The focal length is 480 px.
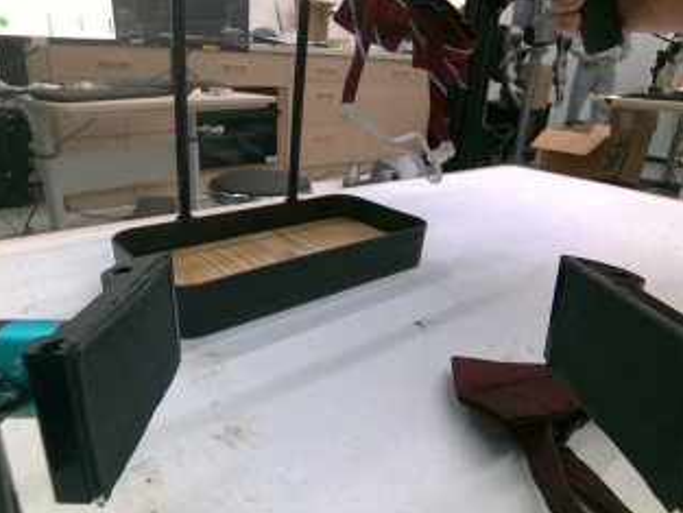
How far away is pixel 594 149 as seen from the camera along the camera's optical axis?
2.150 m

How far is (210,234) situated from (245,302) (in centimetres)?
10.0

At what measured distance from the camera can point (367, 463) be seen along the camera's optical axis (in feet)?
0.565

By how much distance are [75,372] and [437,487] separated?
0.141m

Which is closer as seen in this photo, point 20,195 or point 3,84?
point 3,84

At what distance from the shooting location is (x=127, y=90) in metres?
1.516

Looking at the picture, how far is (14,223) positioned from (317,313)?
2.442m

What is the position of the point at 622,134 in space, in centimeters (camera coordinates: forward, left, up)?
(221.4, -127.8, 55.7)

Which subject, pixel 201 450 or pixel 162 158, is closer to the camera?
pixel 201 450

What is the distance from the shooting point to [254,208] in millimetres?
352

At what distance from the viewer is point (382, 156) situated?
361.8 cm

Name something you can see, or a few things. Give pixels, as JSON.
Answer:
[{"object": "white strap", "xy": [435, 156]}, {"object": "dark tie", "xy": [509, 398]}]

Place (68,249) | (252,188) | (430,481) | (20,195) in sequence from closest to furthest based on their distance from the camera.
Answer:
1. (430,481)
2. (68,249)
3. (252,188)
4. (20,195)

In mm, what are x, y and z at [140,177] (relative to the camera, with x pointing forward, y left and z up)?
(1887, 819, 320)

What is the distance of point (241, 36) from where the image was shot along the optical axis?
206.0cm

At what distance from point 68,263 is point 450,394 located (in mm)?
258

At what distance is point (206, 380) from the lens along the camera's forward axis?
208mm

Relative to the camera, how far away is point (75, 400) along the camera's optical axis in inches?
2.36
